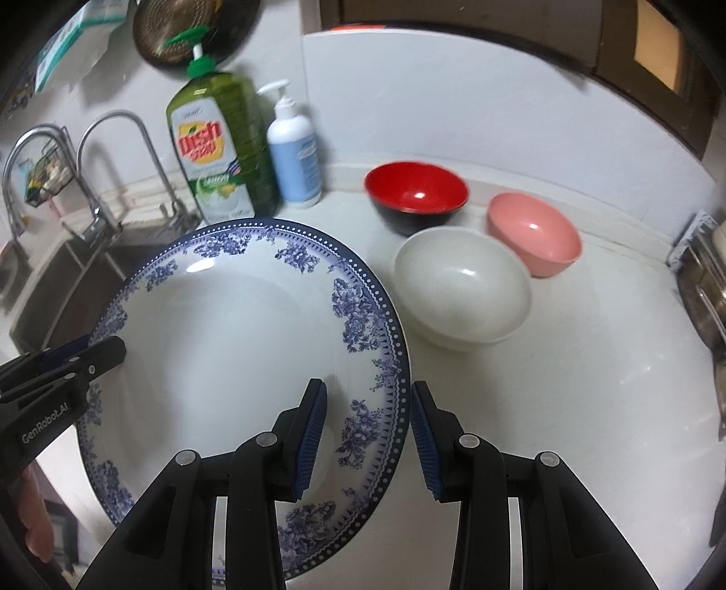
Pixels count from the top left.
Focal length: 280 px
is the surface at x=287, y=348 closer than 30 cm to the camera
yes
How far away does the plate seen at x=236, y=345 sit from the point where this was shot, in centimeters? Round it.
13
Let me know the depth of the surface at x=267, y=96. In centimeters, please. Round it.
25
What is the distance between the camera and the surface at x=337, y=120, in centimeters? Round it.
31
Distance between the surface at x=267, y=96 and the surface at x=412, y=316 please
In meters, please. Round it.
0.31
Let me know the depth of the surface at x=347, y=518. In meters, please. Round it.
0.08
